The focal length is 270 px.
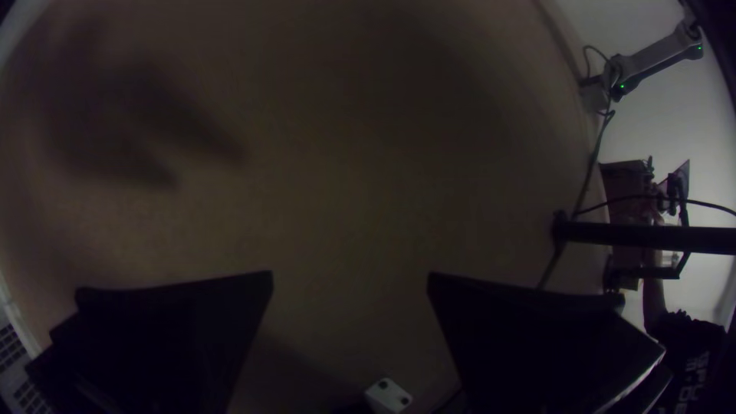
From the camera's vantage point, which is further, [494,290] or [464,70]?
[464,70]

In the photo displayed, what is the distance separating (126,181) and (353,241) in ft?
0.605

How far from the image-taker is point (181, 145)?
0.523 ft

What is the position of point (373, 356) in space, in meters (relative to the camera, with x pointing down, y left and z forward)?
(0.124, -0.021, 0.203)

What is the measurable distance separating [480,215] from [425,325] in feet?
0.383

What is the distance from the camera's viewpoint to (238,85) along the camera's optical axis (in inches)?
6.73

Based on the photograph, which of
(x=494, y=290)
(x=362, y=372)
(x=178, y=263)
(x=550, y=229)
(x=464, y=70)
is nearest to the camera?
(x=494, y=290)

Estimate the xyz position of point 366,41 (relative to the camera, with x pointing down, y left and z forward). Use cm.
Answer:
(-15.3, -1.5, 20.1)

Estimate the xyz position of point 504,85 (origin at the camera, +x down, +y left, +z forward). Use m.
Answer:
(-0.153, -0.187, 0.253)

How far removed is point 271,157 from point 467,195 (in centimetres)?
17.5

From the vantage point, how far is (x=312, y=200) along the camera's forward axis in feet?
0.618

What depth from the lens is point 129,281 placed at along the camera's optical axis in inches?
5.72

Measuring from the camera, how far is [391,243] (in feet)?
0.678

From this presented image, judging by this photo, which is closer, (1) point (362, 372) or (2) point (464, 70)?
(1) point (362, 372)

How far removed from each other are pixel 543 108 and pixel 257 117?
0.366 meters

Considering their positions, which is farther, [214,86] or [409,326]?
[409,326]

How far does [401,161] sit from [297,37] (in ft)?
0.452

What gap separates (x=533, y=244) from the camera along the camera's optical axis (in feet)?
0.869

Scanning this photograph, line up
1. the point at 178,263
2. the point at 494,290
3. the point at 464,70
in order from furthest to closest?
1. the point at 464,70
2. the point at 178,263
3. the point at 494,290

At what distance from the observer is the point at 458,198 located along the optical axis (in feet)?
0.744

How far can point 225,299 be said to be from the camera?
69mm

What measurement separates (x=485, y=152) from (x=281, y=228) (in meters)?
0.207

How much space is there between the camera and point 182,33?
0.153 m
